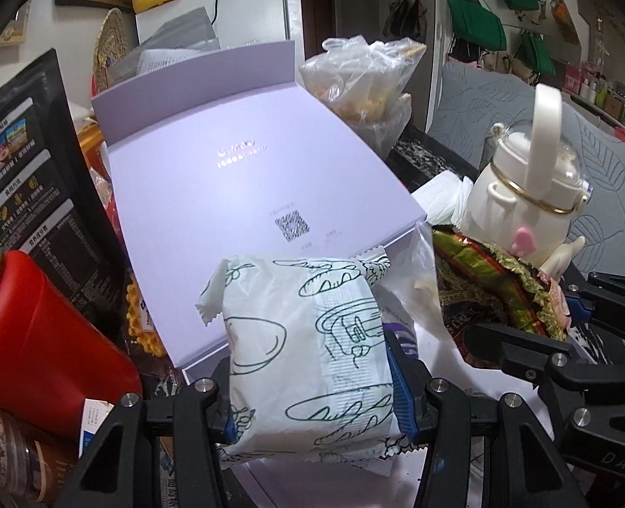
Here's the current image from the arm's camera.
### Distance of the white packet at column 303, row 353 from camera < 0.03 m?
no

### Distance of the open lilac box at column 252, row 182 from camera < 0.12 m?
no

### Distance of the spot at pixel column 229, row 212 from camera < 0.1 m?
no

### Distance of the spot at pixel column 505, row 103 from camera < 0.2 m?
no

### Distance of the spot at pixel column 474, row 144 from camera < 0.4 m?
no

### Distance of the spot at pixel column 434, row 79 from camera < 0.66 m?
no

